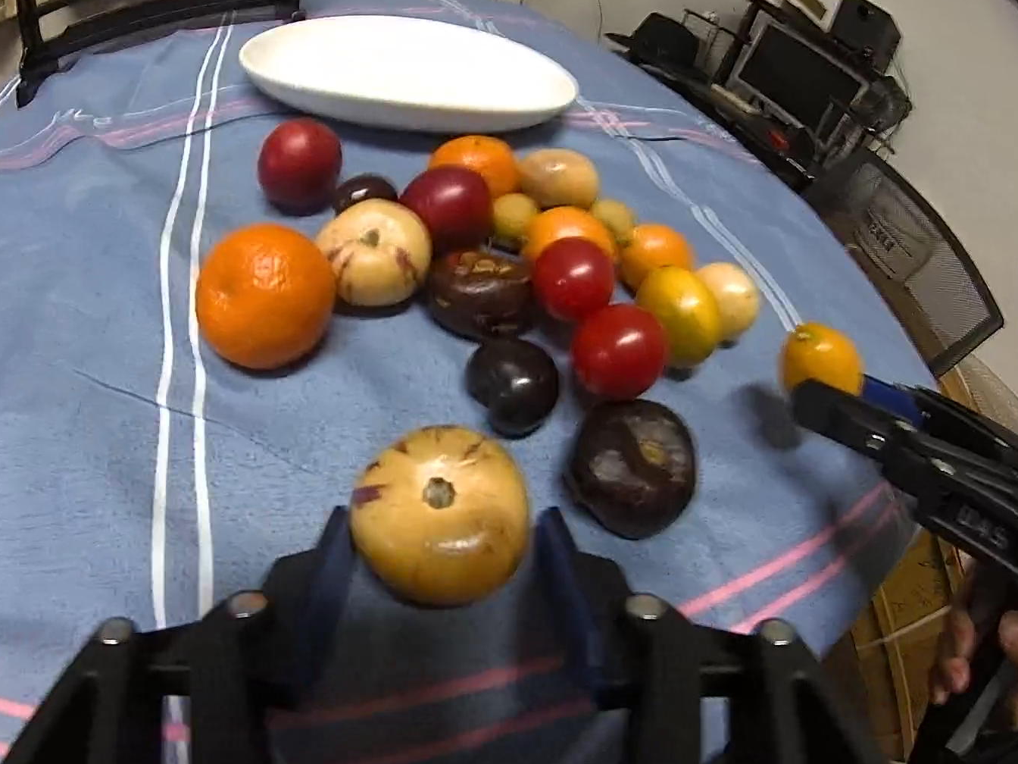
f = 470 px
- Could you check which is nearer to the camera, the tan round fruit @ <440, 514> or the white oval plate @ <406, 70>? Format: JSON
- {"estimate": "tan round fruit"}
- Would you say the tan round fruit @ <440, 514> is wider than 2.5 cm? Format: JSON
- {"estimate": true}
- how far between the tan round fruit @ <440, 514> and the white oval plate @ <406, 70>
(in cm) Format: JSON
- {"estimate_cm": 36.2}
